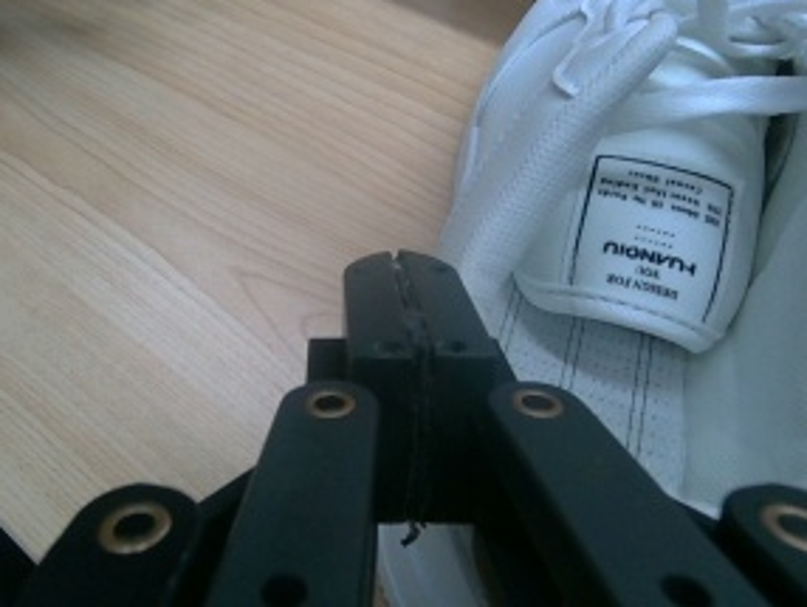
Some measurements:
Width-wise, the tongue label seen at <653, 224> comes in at 37 millimeters.
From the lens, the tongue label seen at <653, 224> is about 163 millimeters away.
